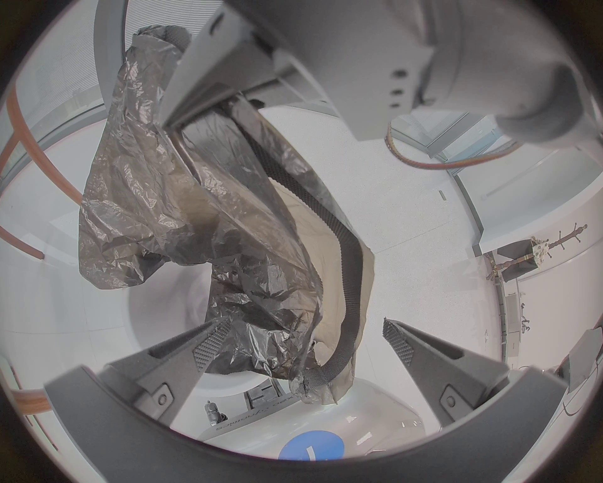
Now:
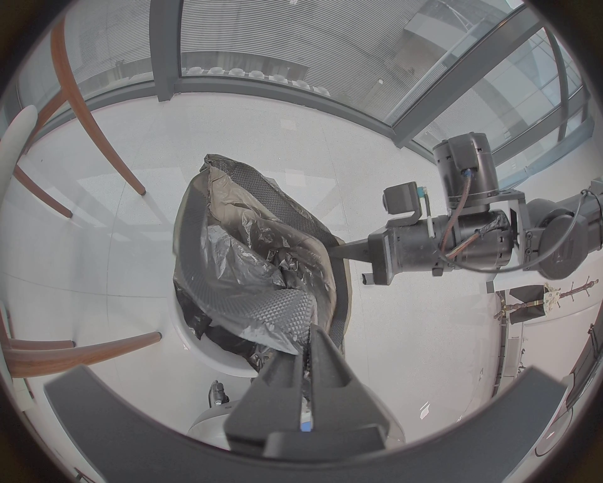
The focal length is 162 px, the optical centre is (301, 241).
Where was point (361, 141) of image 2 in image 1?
[322, 127]
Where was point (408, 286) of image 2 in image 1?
[394, 264]
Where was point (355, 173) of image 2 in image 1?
[319, 159]
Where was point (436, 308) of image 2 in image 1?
[427, 281]
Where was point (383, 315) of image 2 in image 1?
[373, 299]
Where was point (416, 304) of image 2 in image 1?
[406, 281]
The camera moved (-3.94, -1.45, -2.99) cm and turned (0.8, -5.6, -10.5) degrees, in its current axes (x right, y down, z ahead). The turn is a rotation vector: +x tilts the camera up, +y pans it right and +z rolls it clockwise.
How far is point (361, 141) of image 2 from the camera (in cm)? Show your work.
Same point in image 1: (322, 127)
Lens distortion: too large to triangulate
Depth ~ 82.3 cm
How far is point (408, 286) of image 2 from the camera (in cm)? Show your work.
Same point in image 1: (394, 264)
Lens distortion: too large to triangulate
Depth ~ 62.1 cm
